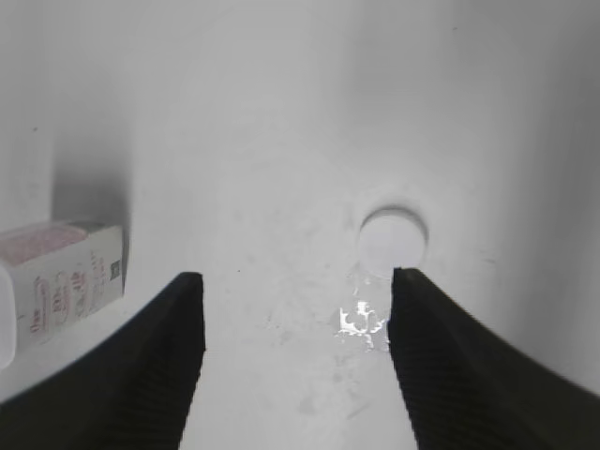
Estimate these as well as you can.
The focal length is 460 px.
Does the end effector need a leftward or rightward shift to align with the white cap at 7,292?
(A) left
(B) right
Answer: (A)
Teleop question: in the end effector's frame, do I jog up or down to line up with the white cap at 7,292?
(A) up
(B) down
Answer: (B)
